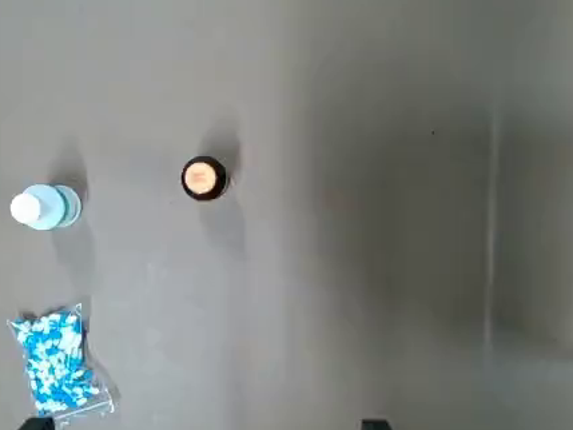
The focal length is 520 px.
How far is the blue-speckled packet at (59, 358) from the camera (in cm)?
62.5
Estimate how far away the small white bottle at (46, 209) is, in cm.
52.0
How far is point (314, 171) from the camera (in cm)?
57.6
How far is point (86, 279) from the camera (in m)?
0.60
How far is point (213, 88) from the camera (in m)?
0.57
